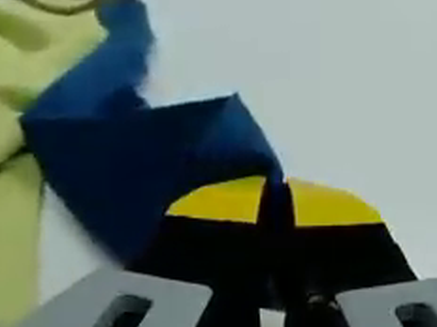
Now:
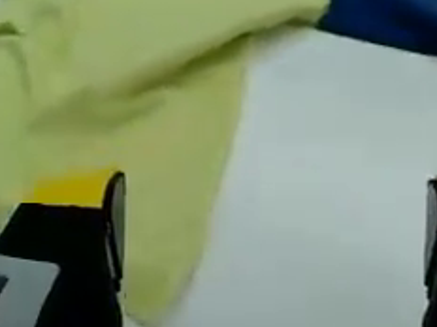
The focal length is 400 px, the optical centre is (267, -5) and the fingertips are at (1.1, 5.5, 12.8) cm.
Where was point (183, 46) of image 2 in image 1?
[3, 147]
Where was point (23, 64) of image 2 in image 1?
out of view
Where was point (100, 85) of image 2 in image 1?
out of view
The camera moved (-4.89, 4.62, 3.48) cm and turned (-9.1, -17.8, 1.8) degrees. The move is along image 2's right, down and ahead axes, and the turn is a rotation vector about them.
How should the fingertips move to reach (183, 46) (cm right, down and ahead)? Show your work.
In image 1: (3, 147)
Lens distortion: too large to triangulate
Depth: about 24.3 cm
Right of the camera = (x - centre x) * depth / focal length = (183 - 267) * 24.3 / 400 = -5.1 cm
Down from the camera = (y - centre y) * depth / focal length = (46 - (-5)) * 24.3 / 400 = 3.1 cm
Offset = (right, down, depth) - fingertips = (-5.1, 3.1, 24.3) - (1.1, 5.5, 12.8) = (-6.2, -2.4, 11.5) cm
If I closed now, would that point be between the fingertips? no
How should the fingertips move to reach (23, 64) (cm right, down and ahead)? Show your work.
In image 1: out of view, so can't triangulate
Depth: about 25.6 cm
Right of the camera: about -18.2 cm
Down from the camera: about 5.2 cm
Offset = (right, down, depth) - fingertips = (-18.2, 5.2, 25.6) - (1.1, 5.5, 12.8) = (-19.3, -0.3, 12.8) cm
If I closed now, would that point be between the fingertips? no
